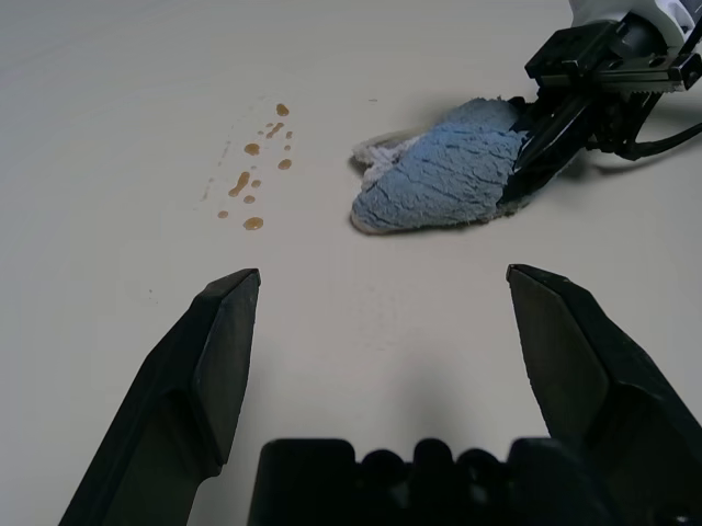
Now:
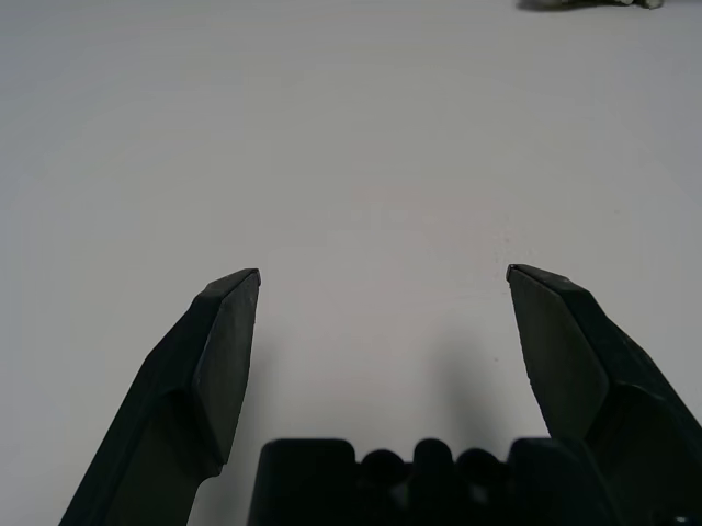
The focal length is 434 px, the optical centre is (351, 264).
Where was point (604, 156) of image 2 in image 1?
hidden
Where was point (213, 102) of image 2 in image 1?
[91, 131]
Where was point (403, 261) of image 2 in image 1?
[302, 292]
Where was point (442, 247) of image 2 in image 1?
[340, 273]
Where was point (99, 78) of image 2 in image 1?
out of view
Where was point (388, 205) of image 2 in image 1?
[285, 234]
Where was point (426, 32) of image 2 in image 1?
[315, 50]
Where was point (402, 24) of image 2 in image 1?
[291, 42]
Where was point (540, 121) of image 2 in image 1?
hidden
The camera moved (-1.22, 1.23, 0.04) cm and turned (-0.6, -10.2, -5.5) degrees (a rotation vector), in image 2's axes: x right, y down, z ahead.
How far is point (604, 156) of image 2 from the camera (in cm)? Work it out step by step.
Match in image 1: hidden, so can't triangulate
Depth by eye ~ 26.1 cm
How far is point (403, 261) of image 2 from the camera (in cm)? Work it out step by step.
Match in image 1: (302, 292)
Lens distortion: small
With the camera's turn undone = (302, 292) rotated by (0.6, 10.2, 5.5) degrees = (377, 286)
Disparity in x = 377 - 403 = -26 px
Pixels from centre = 377 - 351 = 26 px
Depth = (focal length * move right - pixels from centre * move ahead) / disparity = (434 * (-1.22) - 26 * 0.04) / (-26) = (-529.48 - 1.04) / (-26) = -530.52 / (-26) = 20.4 cm
